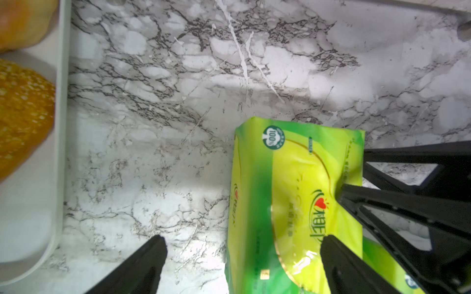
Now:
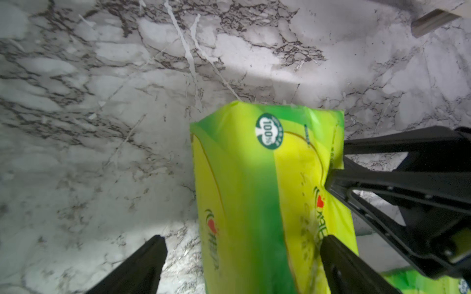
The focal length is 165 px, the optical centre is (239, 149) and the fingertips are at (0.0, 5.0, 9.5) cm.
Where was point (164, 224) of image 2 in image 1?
[218, 190]
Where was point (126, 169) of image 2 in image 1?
[196, 146]
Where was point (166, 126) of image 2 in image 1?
[224, 116]
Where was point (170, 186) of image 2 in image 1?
[224, 162]
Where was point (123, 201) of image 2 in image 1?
[192, 168]
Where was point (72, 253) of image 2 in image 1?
[159, 200]
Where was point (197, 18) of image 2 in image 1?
[251, 34]
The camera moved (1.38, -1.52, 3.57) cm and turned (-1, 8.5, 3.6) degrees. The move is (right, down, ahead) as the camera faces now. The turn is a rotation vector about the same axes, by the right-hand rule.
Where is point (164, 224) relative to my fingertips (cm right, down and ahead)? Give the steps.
Same point in image 1: (218, 190)
Lens distortion: small
Without the rotation = (218, 190) rotated by (1, -8.5, -3.6) degrees = (195, 190)
Parallax in y = 190 - 224 = -34 px
Pixels from centre = 190 - 149 = 41 px
Depth = (focal length * move down - pixels from centre * move ahead) / parallax = (165 * (-1.52) - 41 * 3.57) / (-34) = (-250.8 - 146.37) / (-34) = -397.17 / (-34) = 11.7 cm
Right of the camera ≈ -5.4 cm
Down from the camera ≈ 5.0 cm
Offset = (right, down, depth) - fingertips = (-5.4, 5.0, 11.7) - (0.0, 5.0, 9.5) = (-5.4, 0.0, 2.2) cm
Between the fingers? no
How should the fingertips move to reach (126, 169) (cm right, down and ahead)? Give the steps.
Same point in image 1: (196, 146)
Lens distortion: small
Without the rotation = (196, 146) rotated by (1, -8.5, -3.6) degrees = (168, 147)
Parallax in x = 168 - 126 = 42 px
Pixels from centre = 168 - 239 = -71 px
Depth = (focal length * move right - pixels from centre * move ahead) / parallax = (165 * 1.38 - (-71) * 3.57) / 42 = (227.7 - (-253.47)) / 42 = 481.17 / 42 = 11.5 cm
Right of the camera = (x - centre x) * depth / focal length = (126 - 239) * 11.5 / 165 = -7.9 cm
Down from the camera = (y - centre y) * depth / focal length = (169 - 149) * 11.5 / 165 = 1.4 cm
Offset = (right, down, depth) - fingertips = (-7.9, 1.4, 11.5) - (0.0, 5.0, 9.5) = (-7.9, -3.6, 2.0) cm
Between the fingers? no
